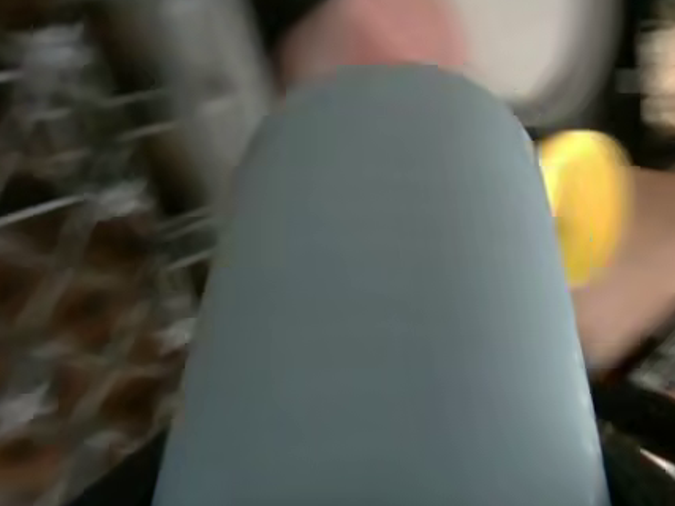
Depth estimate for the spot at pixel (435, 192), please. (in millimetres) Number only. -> 80
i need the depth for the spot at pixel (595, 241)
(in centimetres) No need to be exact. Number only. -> 41
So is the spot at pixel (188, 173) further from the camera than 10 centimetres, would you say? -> yep
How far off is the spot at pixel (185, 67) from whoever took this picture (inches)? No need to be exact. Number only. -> 8
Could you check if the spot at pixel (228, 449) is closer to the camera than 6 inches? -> yep
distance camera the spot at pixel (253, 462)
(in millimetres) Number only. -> 63
